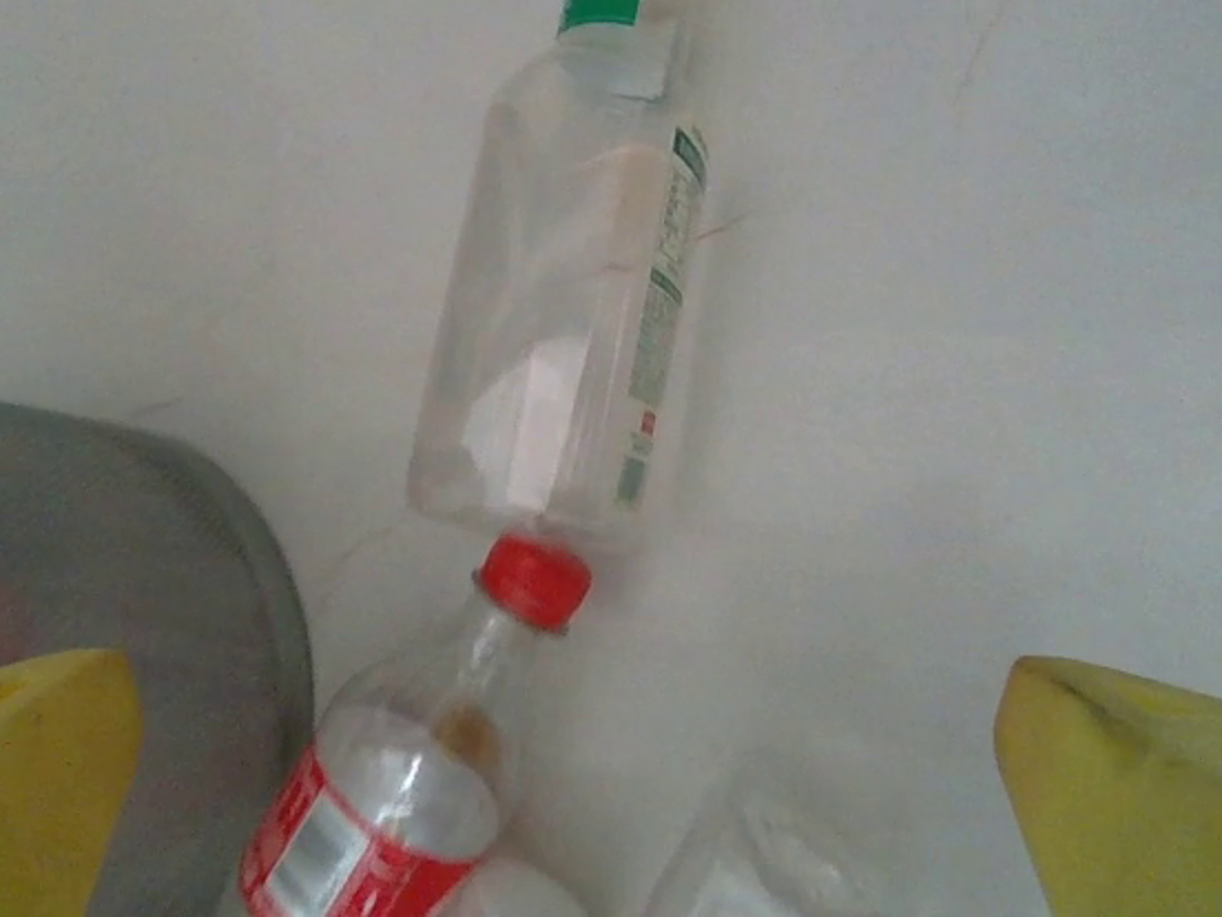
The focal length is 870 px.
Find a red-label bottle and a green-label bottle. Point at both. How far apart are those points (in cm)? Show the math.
Red-label bottle: pixel (395, 807), depth ≈ 23.3 cm
Green-label bottle: pixel (561, 297), depth ≈ 23.1 cm
Difference across the image ≈ 14.4 cm
Depth difference = 23.3 - 23.1 = 0.2 cm
Straight-line distance = √(difference across the image² + depth difference²) = √(14.4² + 0.2²) = 14.4 cm
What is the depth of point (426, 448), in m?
0.24
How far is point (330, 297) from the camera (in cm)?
33.3
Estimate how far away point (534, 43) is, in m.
0.31
